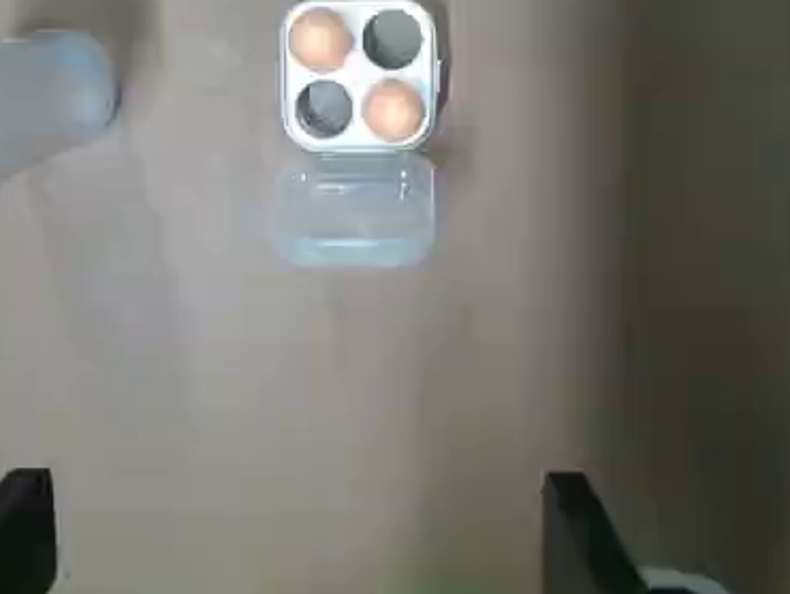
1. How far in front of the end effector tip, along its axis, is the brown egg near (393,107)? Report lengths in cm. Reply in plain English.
About 40.7 centimetres.
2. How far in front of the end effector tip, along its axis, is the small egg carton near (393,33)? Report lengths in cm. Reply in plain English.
About 42.1 centimetres.
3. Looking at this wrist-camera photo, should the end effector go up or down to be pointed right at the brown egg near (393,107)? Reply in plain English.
It's up.
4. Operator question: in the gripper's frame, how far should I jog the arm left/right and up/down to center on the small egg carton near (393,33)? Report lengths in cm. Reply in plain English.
You'd move 3.2 centimetres right and 12.1 centimetres up.
